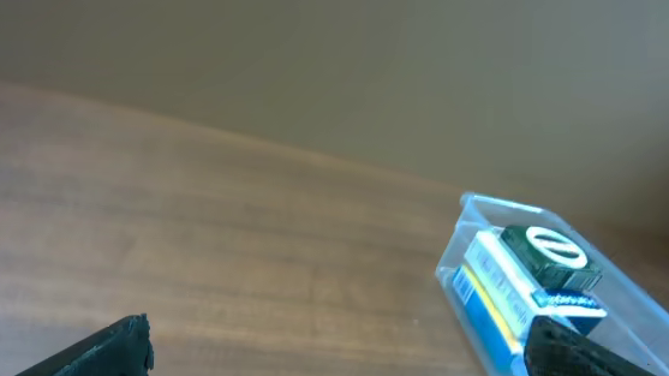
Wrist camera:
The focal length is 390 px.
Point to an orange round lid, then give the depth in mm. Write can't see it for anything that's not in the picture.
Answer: can't see it
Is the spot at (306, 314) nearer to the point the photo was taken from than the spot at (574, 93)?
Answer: Yes.
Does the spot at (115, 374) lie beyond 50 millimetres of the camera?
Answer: Yes.
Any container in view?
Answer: Yes.
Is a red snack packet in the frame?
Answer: No.
